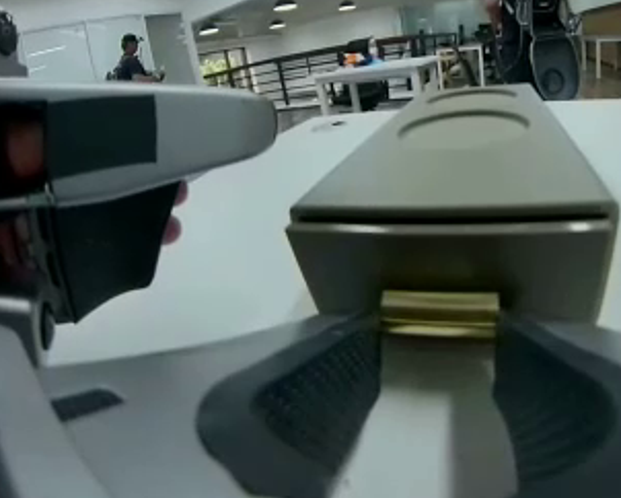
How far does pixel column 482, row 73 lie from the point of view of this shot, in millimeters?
About 3642 mm.
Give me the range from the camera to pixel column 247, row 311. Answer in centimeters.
Close to 19 cm.
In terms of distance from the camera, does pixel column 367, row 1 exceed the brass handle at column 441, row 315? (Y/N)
Y
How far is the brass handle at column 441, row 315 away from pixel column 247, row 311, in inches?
Straight line: 5 in.
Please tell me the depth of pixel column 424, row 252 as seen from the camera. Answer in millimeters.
98 mm or so.
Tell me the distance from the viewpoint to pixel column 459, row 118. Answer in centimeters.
14 cm from the camera.
